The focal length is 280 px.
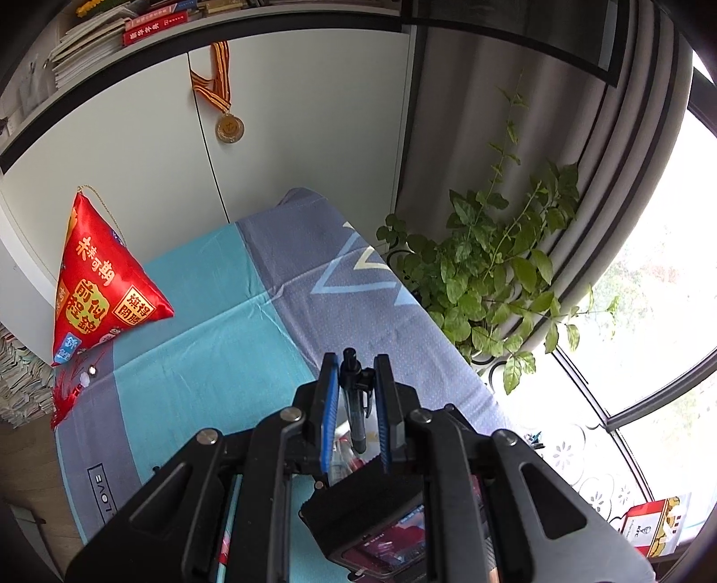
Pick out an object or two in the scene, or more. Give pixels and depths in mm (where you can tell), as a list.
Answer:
- red pyramid cushion (99, 287)
- black pen (355, 404): 123 mm
- leafy plant (489, 278): 548 mm

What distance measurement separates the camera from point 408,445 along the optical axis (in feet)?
0.237

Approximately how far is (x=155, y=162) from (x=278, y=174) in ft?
0.985

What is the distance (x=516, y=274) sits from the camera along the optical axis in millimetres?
511

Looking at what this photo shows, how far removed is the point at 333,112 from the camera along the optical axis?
1.798ft

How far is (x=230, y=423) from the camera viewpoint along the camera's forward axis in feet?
0.770

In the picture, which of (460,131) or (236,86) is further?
(460,131)

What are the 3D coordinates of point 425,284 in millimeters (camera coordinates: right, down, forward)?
(153, -20, 627)

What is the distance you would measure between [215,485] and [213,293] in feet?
1.054

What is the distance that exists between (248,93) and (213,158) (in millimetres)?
156

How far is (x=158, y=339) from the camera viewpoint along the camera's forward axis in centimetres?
28.0

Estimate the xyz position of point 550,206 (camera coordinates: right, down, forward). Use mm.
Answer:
(406, -184, 461)

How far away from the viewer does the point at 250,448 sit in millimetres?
62

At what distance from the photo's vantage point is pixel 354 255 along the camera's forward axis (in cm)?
37.2

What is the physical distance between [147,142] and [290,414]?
0.581 metres

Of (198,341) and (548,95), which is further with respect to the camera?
(548,95)

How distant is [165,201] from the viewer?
1.531ft

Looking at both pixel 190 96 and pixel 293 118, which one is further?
pixel 293 118
